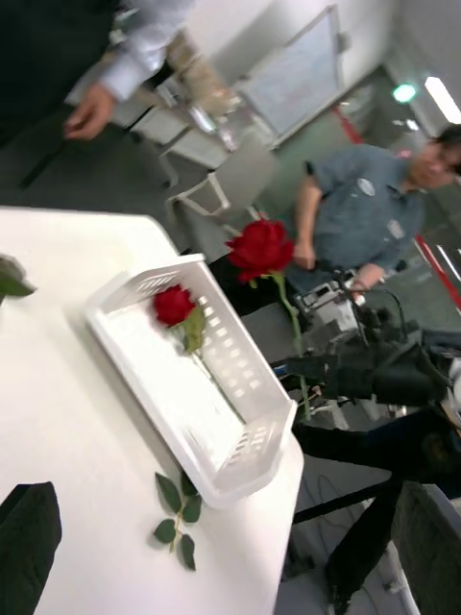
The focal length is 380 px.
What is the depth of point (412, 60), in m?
4.69
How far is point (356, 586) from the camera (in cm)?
209.2
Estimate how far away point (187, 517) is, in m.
0.52
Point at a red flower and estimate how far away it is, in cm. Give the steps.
Pixel: (172, 306)
Opposite edges: (156, 313), (190, 298)
Span in the image = √((190 − 156)² + (313 − 298)²) = 37 px
Actual span ≈ 6.9 cm
Depth = focal length × actual span ÷ span in the image = 380 × 6.9 ÷ 37 = 70.9 cm
